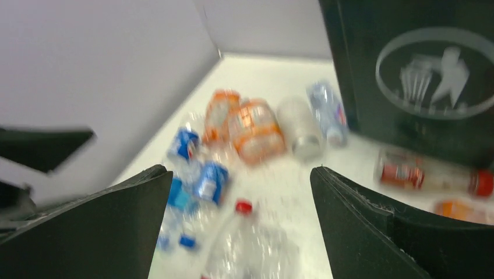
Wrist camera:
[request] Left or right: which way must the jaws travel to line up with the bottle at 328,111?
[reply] right
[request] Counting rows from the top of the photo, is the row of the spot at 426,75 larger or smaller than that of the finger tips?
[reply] smaller
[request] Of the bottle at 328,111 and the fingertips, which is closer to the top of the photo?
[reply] the bottle at 328,111
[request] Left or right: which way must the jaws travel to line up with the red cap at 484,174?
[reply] right
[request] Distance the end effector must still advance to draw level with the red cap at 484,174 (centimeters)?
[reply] 10.6 centimeters
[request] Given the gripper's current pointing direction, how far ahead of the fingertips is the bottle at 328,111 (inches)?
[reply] 12.2 inches
